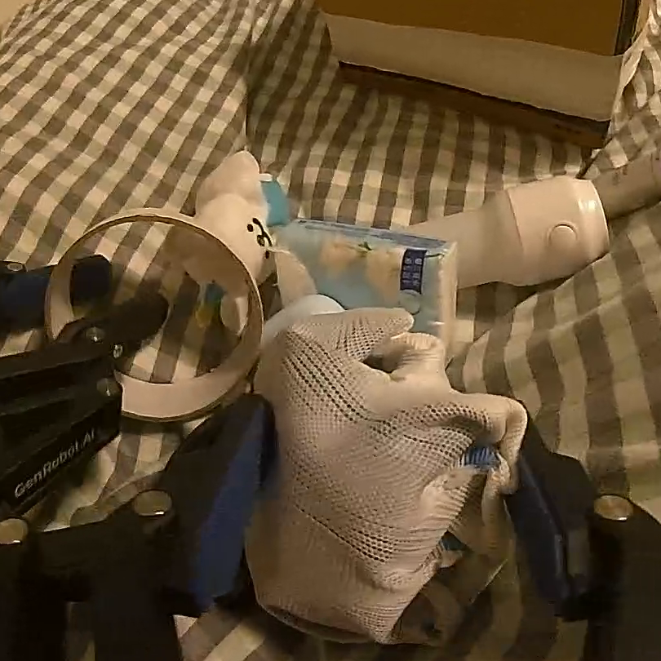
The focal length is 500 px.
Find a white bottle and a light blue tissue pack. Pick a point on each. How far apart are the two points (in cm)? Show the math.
White bottle: at (539, 232), depth ≈ 18.7 cm
Light blue tissue pack: at (353, 265), depth ≈ 18.4 cm
Difference in the image plane ≈ 7.2 cm
Depth difference = 18.7 − 18.4 = 0.3 cm
Straight-line distance = √(difference in the image plane² + depth difference²) = √(7.2² + 0.3²) = 7.2 cm
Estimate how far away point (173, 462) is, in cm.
8.5
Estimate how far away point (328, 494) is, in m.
0.099
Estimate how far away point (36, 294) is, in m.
0.159
